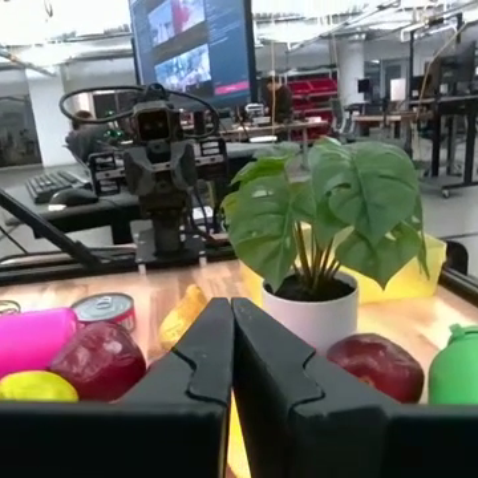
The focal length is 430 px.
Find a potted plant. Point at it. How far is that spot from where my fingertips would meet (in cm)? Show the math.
Where the fingertips would meet: at (230, 314), depth ~ 10.9 cm
Potted plant: at (328, 218), depth ~ 32.0 cm
Forward = object depth - fingertip depth = 32.0 - 10.9 = 21.1 cm
Right of the fingertips ~ 9.3 cm
Down from the fingertips ~ -3.5 cm
Straight-line distance = sqrt(forward**2 + right**2 + down**2) = sqrt(21.1**2 + 9.3**2 + (-3.5)**2) = 23.3 cm
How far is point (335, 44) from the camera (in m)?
5.516
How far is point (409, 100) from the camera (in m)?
4.799
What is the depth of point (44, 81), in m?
5.361
